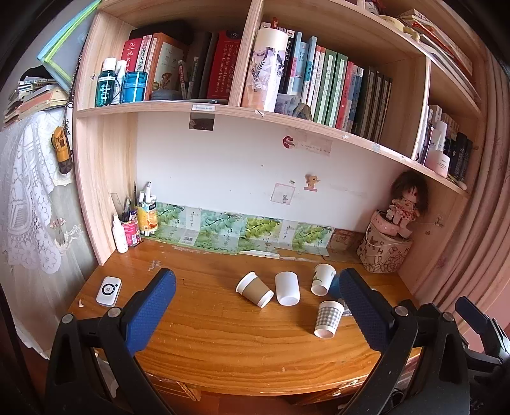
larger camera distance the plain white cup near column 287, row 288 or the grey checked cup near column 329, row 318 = The plain white cup
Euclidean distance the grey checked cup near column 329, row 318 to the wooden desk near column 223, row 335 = 10 inches
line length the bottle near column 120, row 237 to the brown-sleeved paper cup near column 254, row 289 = 18 inches
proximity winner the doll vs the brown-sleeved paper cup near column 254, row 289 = The brown-sleeved paper cup
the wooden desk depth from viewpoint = 15 inches
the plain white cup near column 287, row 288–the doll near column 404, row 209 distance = 21 inches
